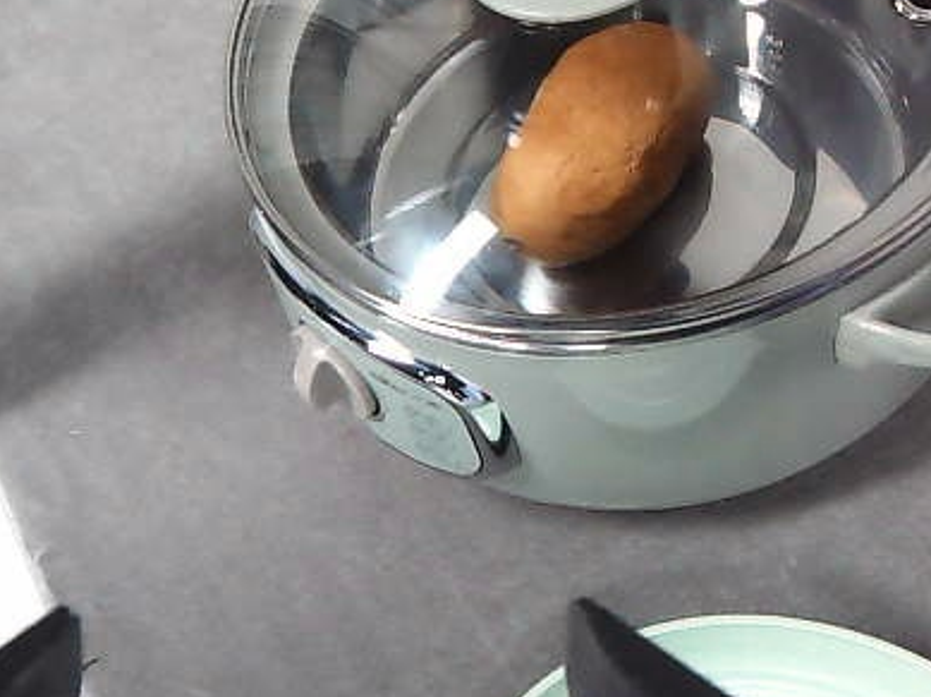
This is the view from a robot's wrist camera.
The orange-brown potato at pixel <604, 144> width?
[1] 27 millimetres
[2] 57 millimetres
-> [2] 57 millimetres
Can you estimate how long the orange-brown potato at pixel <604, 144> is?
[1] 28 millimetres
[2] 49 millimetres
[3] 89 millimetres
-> [3] 89 millimetres
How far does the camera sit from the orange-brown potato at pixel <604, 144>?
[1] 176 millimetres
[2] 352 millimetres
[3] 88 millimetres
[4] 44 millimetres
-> [2] 352 millimetres
